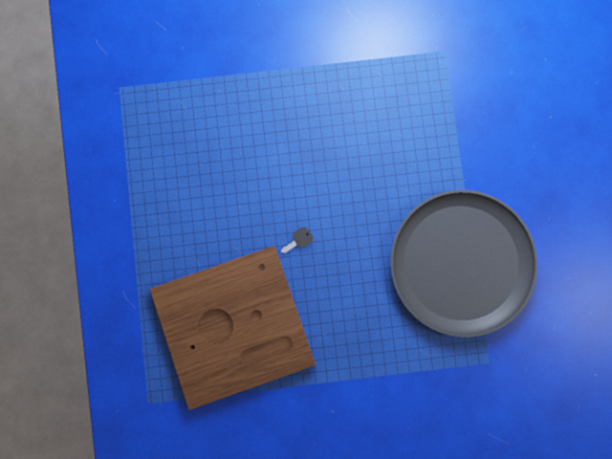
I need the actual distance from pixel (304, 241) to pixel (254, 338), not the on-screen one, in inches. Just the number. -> 5.4
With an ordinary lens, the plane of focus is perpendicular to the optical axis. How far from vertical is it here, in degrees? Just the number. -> 85
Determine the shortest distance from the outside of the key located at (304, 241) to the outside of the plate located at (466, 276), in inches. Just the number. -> 4.0
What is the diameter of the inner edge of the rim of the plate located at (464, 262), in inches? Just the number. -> 7.0
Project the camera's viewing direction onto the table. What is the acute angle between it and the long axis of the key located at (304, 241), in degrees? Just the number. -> 55
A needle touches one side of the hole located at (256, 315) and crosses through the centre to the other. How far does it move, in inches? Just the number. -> 0.6
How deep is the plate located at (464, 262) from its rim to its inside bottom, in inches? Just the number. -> 0.5
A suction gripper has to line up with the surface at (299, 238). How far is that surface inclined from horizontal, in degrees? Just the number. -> 1
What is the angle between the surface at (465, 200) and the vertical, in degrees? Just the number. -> 58
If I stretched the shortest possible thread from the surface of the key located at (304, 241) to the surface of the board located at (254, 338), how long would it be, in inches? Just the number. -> 0.2
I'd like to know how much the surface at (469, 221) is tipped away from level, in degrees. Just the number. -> 0
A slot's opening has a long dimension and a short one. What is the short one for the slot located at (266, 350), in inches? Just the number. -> 0.8
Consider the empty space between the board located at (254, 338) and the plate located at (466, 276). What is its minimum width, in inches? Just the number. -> 5.0
